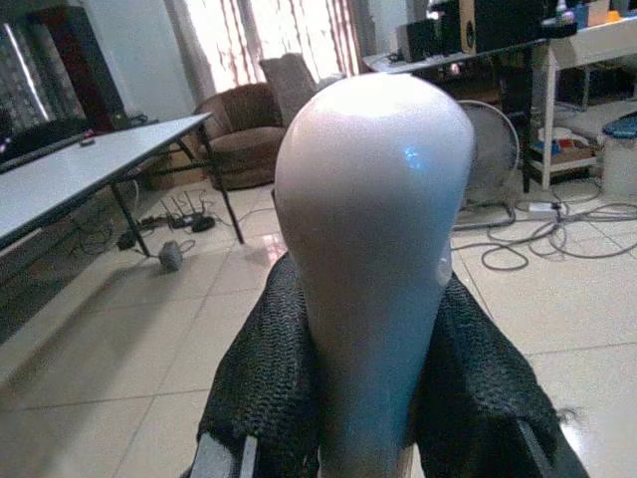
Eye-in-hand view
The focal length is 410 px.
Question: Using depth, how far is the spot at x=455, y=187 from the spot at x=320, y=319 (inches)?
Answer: ~1.1 in.

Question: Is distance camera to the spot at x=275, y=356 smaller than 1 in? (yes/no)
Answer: No.

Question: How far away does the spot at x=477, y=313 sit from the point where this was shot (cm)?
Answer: ~6.8 cm.

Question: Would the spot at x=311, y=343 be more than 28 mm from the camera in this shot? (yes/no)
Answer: Yes.

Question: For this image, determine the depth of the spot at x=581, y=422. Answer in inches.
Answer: ~35.1 in.

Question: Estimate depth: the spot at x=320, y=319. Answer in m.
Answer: ~0.059 m.

